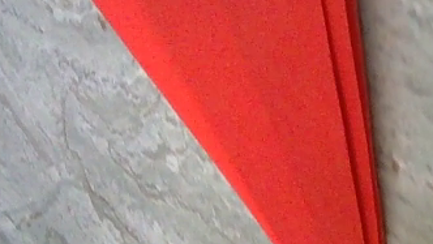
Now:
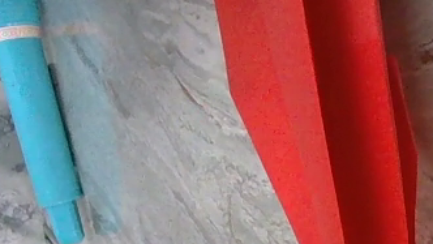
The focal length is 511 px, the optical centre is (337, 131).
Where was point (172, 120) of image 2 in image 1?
out of view
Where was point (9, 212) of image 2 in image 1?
out of view
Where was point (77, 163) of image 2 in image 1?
out of view
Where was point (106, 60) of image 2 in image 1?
out of view
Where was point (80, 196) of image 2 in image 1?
out of view
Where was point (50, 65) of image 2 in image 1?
out of view
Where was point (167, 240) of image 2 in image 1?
out of view
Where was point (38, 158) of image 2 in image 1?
out of view
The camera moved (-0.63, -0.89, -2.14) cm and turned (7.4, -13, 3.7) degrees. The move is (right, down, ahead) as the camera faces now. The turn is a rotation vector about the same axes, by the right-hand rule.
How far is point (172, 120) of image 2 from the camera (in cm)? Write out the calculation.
In image 1: out of view, so can't triangulate
Depth by eye ≈ 22.3 cm
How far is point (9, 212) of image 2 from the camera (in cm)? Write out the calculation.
In image 1: out of view, so can't triangulate
Depth by eye ≈ 63.5 cm
